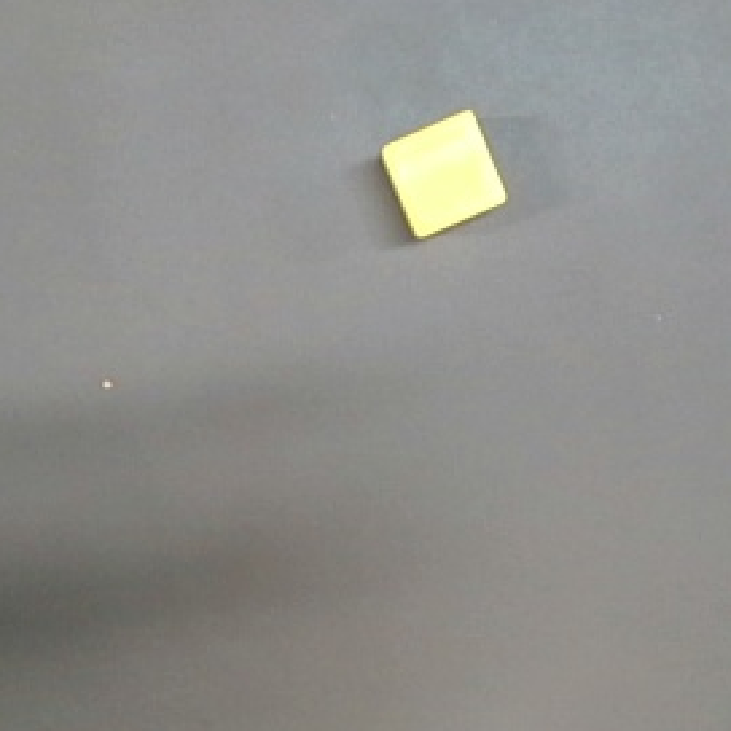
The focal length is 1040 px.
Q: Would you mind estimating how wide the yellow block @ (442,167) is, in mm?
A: 51 millimetres
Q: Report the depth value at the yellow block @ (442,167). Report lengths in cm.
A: 53.0 centimetres
